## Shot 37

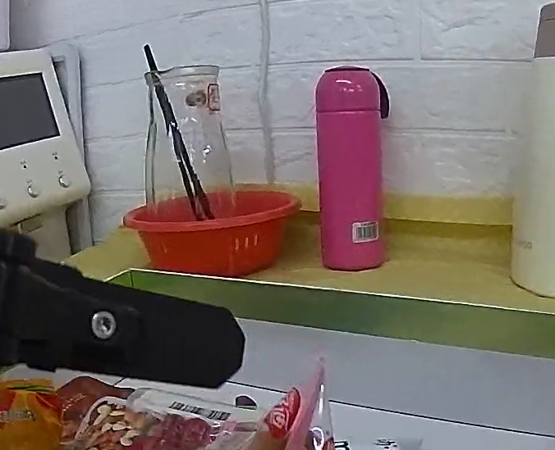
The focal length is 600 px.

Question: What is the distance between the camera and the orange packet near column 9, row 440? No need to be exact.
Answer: From the look of it, the orange packet near column 9, row 440 is 24 cm from the camera.

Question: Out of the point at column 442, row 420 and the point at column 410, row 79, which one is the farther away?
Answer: Between the point at column 442, row 420 and the point at column 410, row 79, the more distant from the lens is the point at column 410, row 79.

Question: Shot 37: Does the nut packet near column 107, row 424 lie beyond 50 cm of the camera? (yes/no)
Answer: No.

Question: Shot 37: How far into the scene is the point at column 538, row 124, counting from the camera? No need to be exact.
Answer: The range from the camera to the point at column 538, row 124 is 49 cm.

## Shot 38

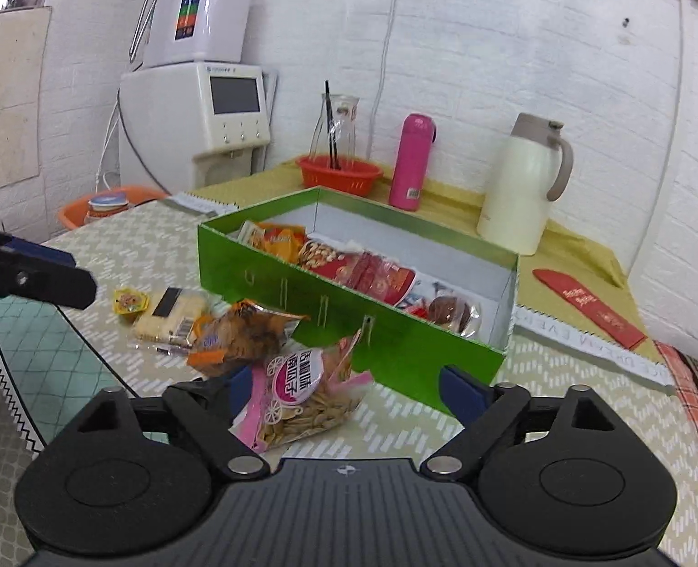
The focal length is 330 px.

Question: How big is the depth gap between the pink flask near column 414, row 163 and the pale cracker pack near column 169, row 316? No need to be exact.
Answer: The camera's distance to the pink flask near column 414, row 163 is greater than its distance to the pale cracker pack near column 169, row 316 by 38 cm.

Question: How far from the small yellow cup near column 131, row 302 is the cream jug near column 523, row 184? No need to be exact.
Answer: The segment joining the cream jug near column 523, row 184 and the small yellow cup near column 131, row 302 has a length of 61 cm.

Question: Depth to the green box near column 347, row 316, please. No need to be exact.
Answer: Looking through the camera, the green box near column 347, row 316 is about 24 cm away.

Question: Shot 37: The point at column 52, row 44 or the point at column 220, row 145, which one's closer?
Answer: Of the point at column 220, row 145 and the point at column 52, row 44, the one in front from the camera's view is the point at column 220, row 145.

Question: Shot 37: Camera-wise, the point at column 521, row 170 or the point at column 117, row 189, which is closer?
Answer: Between the point at column 521, row 170 and the point at column 117, row 189, the one that comes first in depth is the point at column 521, row 170.

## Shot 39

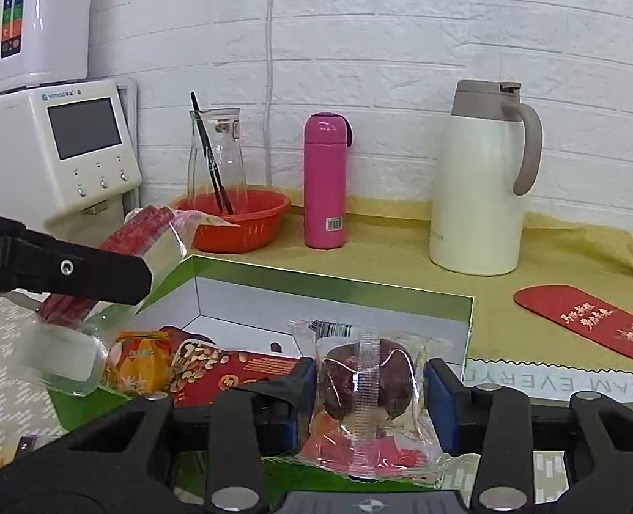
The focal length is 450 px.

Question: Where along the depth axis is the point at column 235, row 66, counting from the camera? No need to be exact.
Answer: The photo places the point at column 235, row 66 at a depth of 74 cm.

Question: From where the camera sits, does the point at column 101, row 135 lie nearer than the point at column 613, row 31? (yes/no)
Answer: No.

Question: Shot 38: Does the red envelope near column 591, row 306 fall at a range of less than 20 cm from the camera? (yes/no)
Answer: No.

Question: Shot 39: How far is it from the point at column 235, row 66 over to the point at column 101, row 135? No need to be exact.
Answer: In the real scene, the point at column 235, row 66 and the point at column 101, row 135 are separated by 28 cm, point to point.

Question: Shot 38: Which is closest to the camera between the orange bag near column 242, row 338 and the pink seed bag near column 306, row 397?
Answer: Of the orange bag near column 242, row 338 and the pink seed bag near column 306, row 397, nearest the camera position is the pink seed bag.

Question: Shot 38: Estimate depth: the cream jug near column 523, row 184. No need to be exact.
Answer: The cream jug near column 523, row 184 is at a depth of 53 cm.

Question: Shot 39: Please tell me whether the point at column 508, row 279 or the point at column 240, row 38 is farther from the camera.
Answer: Of the two, the point at column 508, row 279 and the point at column 240, row 38, the farther is the point at column 240, row 38.

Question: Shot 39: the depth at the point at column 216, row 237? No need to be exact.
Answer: Seen from the camera, the point at column 216, row 237 lies at a depth of 65 cm.

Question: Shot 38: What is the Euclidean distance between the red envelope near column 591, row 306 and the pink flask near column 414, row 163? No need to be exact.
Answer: As the crow flies, the red envelope near column 591, row 306 to the pink flask near column 414, row 163 is 43 cm.

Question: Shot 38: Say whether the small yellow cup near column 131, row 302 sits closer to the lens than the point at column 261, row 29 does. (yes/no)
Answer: Yes.

